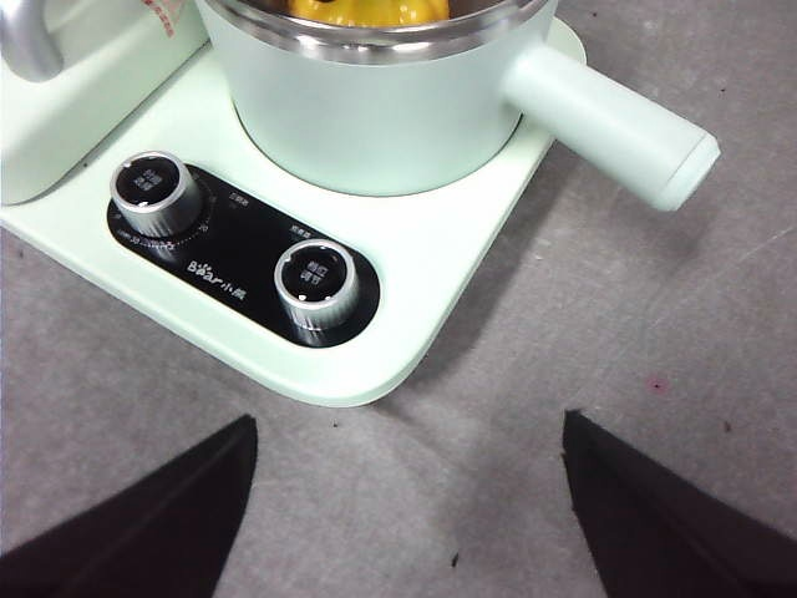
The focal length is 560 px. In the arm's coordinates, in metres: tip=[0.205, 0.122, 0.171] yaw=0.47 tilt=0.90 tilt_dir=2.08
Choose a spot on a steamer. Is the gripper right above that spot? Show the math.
Steamer: at (363, 118)
Spot straight below the gripper: (420, 531)
Error right in the image ~ -0.022 m
Error up in the image ~ 0.136 m
Image right, in the arm's axes = (cos(yaw), sin(yaw)) = (cos(0.47), sin(0.47)) = (0.892, 0.453)
Image up, in the arm's axes = (-sin(yaw), cos(yaw)) = (-0.453, 0.892)
Move = error right * image right + error up * image up = -0.022 * (0.892, 0.453) + 0.136 * (-0.453, 0.892) = (-0.081, 0.111) m
New position = tip + move = (0.205, 0.122) + (-0.081, 0.111) = (0.124, 0.233) m
Length of the move = sqrt((-0.081)**2 + 0.111**2) = 0.137 m
Lined up (within 0.02 m)? 0.137 >= 0.02, so no
